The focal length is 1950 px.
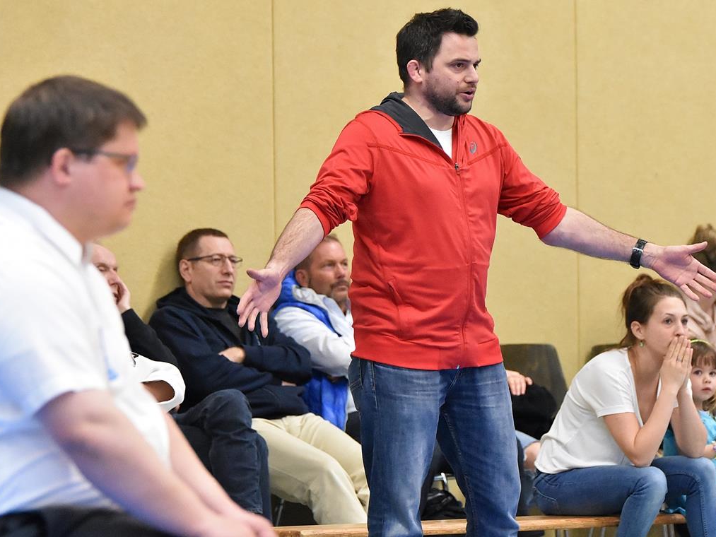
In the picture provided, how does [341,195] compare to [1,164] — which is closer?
[1,164]

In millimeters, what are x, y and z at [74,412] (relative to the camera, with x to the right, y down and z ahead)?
(-330, 168, 2268)

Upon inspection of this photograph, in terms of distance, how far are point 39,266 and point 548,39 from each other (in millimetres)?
8397

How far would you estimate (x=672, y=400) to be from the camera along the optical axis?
6.73 metres

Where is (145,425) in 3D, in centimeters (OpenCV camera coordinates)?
(-29, 21, 263)

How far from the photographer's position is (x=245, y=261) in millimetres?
9160

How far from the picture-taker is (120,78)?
867 centimetres

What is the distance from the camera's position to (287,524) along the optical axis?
27.2 feet

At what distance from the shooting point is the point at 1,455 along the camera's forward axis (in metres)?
2.34

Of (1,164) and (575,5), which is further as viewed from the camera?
(575,5)

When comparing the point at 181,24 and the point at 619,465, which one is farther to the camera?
the point at 181,24

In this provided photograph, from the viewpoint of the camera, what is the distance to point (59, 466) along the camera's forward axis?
7.83ft

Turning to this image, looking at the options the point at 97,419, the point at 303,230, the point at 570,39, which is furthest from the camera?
the point at 570,39

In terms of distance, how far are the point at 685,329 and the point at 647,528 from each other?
0.76 metres

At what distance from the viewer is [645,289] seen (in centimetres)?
722

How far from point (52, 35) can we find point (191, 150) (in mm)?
887

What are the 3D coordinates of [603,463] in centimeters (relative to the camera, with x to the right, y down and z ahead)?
(88, 70, 693)

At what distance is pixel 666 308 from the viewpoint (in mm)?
7031

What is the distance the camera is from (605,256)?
589cm

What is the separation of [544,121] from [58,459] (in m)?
8.28

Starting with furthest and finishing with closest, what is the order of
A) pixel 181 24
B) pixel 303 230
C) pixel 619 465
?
pixel 181 24 > pixel 619 465 > pixel 303 230

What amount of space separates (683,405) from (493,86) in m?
3.57

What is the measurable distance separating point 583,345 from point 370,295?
5455mm
